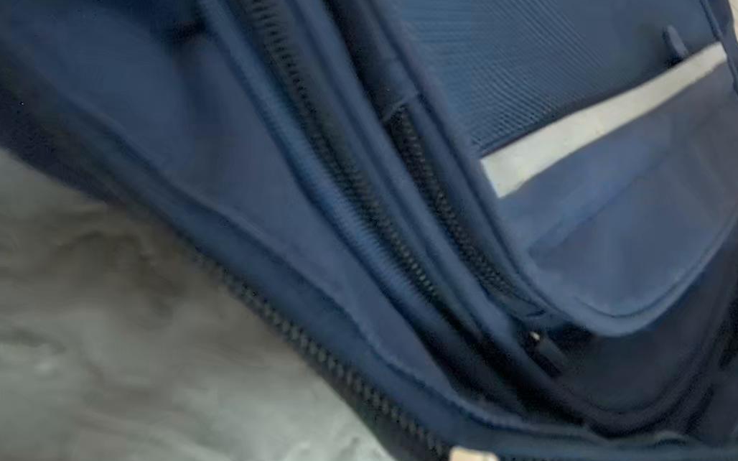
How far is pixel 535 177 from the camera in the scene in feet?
0.347

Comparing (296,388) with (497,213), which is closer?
(497,213)

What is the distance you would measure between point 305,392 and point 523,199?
0.296 feet

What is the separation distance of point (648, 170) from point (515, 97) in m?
0.052

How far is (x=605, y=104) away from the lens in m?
0.131

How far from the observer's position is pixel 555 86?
0.123m

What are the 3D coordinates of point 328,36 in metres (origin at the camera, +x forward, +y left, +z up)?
(0.090, 0.007, 0.033)

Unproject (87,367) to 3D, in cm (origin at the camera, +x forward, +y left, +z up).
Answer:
(13.7, 6.4, -3.0)

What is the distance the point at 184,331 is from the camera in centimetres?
14.7

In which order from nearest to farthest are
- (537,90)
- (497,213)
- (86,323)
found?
(497,213) → (537,90) → (86,323)

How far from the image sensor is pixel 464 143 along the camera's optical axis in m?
0.091

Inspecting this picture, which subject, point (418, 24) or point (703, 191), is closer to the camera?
point (418, 24)

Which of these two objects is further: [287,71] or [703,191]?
[703,191]

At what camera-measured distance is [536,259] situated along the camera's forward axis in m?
0.098

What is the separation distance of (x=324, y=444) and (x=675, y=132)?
0.151 meters

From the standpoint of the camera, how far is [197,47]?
0.099 m

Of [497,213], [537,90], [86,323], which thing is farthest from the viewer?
[86,323]

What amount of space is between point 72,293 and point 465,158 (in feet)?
0.338

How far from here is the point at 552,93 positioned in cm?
12.1

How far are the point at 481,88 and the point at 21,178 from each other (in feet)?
0.369

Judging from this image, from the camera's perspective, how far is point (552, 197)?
0.105 m

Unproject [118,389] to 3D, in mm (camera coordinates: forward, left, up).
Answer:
(139, 58, -35)

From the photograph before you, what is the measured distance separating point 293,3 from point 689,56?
0.589 ft
